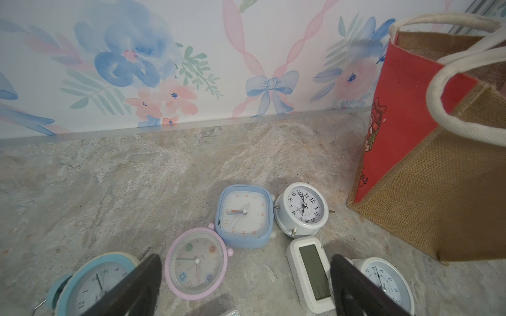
If the white round clock at [301, 209] is nudged a bit to the left in the camera view, does the horizontal gap between it and the pink round alarm clock at [196, 264] shrink?
yes
If the image were wrongly displayed as its mirror image, which way would one look from the white round clock at [301, 209] to find the pink round alarm clock at [196, 264], right or left?
right
